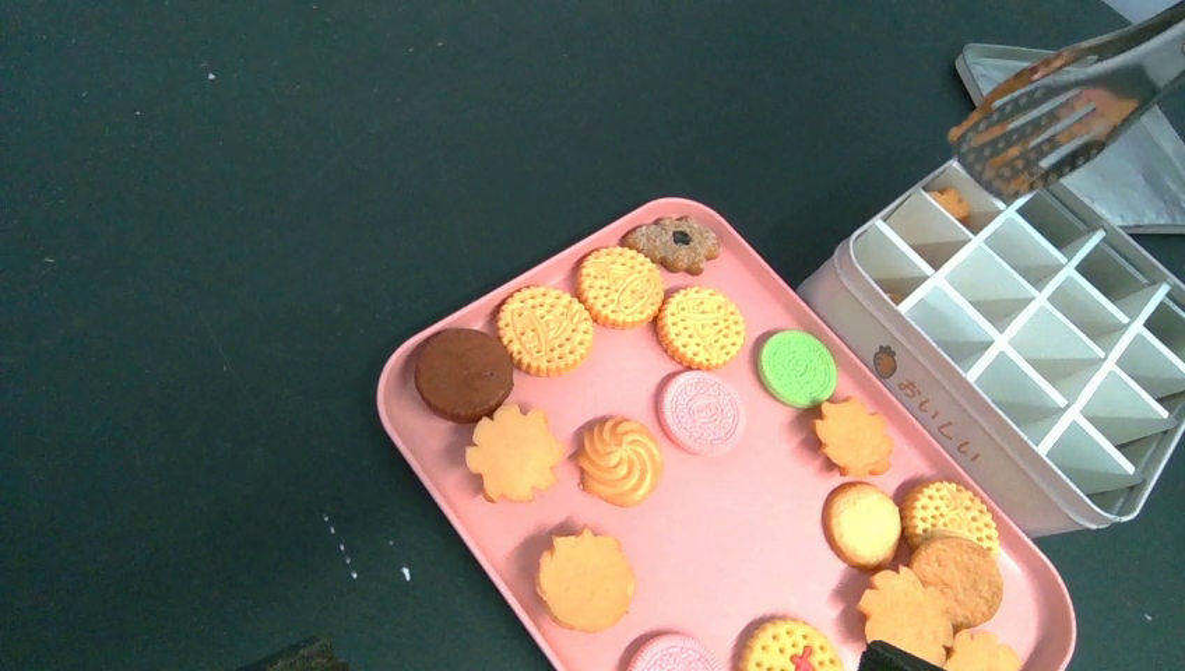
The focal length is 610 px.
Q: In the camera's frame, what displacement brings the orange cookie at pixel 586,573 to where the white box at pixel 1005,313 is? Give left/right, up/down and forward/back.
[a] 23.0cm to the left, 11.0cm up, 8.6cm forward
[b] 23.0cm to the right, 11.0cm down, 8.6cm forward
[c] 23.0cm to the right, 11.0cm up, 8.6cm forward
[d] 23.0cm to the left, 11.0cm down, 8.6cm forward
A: c
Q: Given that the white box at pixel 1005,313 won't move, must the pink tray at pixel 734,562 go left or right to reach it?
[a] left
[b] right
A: b
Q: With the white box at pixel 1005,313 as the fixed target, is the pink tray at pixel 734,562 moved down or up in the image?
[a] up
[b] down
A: a
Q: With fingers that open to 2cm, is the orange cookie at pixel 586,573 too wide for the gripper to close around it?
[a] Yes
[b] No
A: a
